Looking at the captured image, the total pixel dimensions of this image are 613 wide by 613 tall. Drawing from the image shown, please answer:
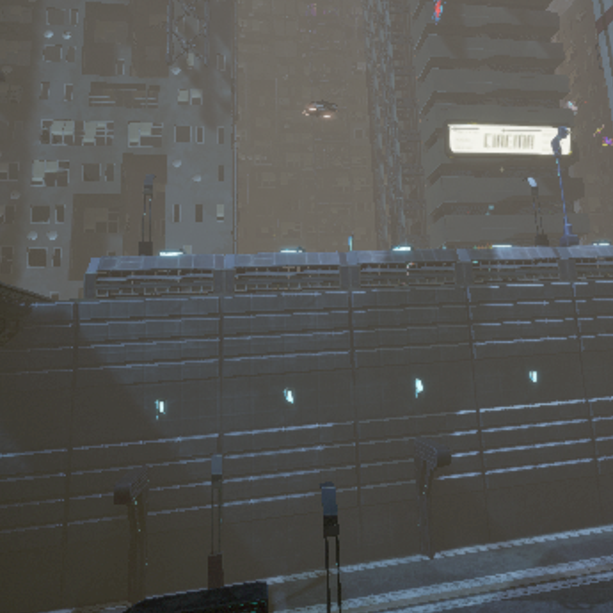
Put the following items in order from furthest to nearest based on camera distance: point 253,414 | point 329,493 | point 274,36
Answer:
1. point 274,36
2. point 253,414
3. point 329,493

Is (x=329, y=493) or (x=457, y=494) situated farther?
(x=457, y=494)

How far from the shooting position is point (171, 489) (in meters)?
26.4

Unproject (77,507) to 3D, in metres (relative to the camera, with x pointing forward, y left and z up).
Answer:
(26.08, 8.93, -7.80)

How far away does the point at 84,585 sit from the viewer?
2606cm

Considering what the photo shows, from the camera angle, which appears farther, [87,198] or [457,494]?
[87,198]

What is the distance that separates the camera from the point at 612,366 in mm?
28700

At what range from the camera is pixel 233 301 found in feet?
89.5

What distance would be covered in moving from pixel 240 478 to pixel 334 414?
479cm

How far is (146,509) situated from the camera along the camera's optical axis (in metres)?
25.9

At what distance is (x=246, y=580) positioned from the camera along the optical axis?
26.6 m

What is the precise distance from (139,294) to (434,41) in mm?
29816

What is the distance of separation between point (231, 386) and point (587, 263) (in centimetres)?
1960

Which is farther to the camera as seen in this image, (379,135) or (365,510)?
(379,135)

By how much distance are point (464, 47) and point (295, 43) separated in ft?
111

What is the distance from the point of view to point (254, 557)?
87.4 feet

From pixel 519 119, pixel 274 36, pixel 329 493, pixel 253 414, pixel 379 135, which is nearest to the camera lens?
pixel 329 493

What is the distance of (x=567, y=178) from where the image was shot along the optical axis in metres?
41.7

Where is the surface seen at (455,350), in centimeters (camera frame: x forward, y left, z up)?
(2789, -747, -211)

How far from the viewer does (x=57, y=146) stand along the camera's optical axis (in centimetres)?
4153

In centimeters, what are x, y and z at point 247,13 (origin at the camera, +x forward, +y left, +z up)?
(6966, 741, 3743)

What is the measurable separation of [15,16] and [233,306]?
103 feet

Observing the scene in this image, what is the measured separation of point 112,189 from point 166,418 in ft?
69.3
